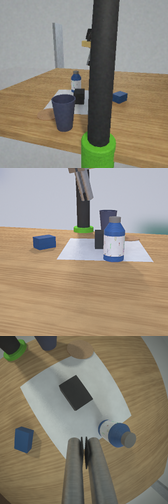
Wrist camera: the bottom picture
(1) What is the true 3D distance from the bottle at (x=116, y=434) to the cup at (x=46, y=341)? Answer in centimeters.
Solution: Roughly 28.4 cm
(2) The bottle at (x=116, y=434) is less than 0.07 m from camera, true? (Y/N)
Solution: N
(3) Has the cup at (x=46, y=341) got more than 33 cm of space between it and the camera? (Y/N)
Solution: N
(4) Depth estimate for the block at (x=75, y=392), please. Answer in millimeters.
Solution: Roughly 183 mm
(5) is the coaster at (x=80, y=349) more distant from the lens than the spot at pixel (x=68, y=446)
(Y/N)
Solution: Y
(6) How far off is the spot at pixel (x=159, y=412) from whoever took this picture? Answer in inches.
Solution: Roughly 12.1 in
